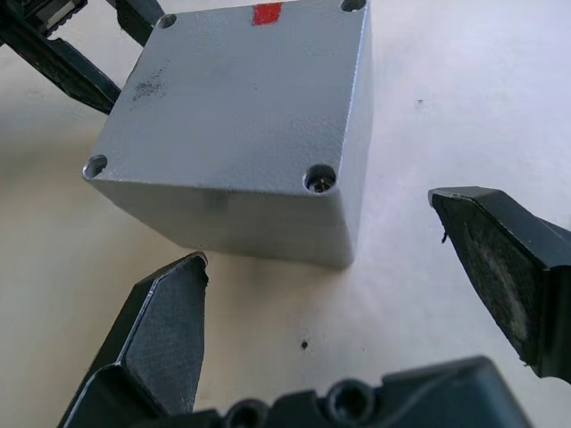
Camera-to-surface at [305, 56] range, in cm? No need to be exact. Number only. 11
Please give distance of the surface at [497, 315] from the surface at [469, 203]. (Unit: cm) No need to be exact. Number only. 3
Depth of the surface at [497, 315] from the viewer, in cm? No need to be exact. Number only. 8
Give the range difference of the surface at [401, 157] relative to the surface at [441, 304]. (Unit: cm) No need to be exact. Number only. 3
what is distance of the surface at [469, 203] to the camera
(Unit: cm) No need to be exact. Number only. 8
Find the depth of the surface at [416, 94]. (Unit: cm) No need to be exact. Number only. 17
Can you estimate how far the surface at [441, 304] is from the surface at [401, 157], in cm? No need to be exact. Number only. 6
